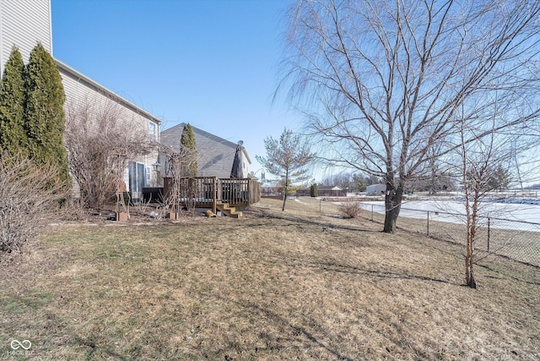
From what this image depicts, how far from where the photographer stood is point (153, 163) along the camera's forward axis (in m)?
14.2

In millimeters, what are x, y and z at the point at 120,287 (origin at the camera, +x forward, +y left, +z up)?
(3357, 1987, -1411)

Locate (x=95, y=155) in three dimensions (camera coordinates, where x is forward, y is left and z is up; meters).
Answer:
(7.30, 5.03, 0.73)

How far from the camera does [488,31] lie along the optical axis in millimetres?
5484

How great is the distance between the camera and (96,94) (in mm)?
10477

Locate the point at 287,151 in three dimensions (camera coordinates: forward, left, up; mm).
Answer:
(14625, -1000, 1658)

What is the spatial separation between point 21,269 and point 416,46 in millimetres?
9811

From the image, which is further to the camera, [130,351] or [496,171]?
[496,171]

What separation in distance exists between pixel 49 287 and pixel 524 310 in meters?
6.69

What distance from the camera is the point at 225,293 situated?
351cm

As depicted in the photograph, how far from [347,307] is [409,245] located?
15.4ft

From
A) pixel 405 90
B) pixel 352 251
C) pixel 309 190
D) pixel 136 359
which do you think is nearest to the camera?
pixel 136 359

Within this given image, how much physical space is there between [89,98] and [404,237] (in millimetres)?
12803

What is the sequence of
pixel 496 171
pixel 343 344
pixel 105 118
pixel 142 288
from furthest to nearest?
pixel 105 118
pixel 496 171
pixel 142 288
pixel 343 344

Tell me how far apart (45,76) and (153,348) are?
26.7ft

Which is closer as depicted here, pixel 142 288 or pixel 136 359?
pixel 136 359

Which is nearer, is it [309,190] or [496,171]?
[496,171]

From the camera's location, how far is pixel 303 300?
3.55 meters

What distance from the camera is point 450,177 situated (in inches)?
223

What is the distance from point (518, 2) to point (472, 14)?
1903mm

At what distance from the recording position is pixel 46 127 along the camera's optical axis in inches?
267

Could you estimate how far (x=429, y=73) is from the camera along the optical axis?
271 inches

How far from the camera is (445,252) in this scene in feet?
22.4
